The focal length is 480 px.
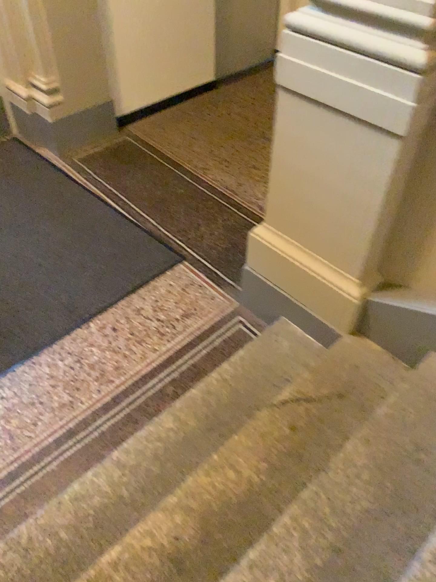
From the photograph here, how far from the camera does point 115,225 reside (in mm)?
3055

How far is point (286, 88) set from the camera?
5.62 feet

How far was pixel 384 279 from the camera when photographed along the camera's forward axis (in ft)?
6.45

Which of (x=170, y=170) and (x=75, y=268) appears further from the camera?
(x=170, y=170)

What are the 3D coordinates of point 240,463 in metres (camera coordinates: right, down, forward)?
(0.08, 0.63, 1.69)

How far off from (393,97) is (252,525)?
1.38 meters

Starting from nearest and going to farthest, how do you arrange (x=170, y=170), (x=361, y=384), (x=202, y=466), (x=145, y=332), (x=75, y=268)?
(x=202, y=466)
(x=361, y=384)
(x=145, y=332)
(x=75, y=268)
(x=170, y=170)

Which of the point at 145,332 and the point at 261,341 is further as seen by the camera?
the point at 145,332

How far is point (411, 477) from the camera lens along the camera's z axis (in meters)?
1.49

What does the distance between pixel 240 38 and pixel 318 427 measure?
13.1ft

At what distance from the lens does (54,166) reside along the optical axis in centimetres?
355

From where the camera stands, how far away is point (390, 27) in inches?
55.4

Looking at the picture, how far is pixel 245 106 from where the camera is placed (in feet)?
14.0

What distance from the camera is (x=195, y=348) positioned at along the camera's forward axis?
94.1 inches

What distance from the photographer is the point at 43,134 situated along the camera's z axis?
3590 mm

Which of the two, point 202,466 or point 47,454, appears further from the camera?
point 47,454

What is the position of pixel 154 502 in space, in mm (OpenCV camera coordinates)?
(-222, 769, 1707)

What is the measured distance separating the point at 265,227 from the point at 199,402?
2.68 feet

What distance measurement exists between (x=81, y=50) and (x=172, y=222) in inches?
55.9

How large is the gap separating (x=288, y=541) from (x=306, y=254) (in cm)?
112

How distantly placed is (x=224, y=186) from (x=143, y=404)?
1.78 metres

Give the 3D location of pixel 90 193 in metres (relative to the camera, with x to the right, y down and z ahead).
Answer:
(-0.86, -0.63, 3.30)

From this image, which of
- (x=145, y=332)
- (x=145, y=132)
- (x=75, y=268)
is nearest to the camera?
(x=145, y=332)
